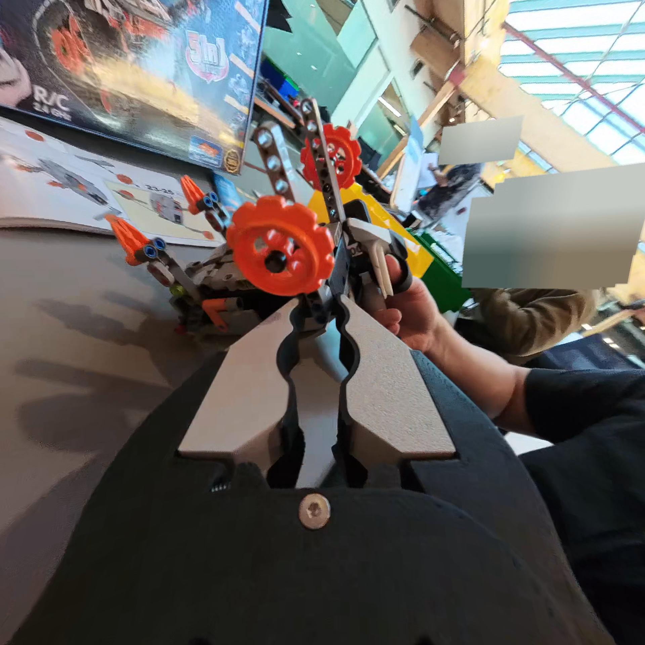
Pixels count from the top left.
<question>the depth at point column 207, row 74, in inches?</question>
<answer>12.5 inches</answer>
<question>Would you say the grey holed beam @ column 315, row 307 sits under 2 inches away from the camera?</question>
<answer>no</answer>
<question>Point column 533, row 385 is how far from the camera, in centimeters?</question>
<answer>37.0 centimeters</answer>
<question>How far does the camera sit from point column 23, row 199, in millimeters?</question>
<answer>178 millimeters</answer>
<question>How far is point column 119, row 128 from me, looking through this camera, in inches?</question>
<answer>10.6 inches</answer>
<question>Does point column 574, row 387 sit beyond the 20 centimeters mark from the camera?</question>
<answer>yes</answer>
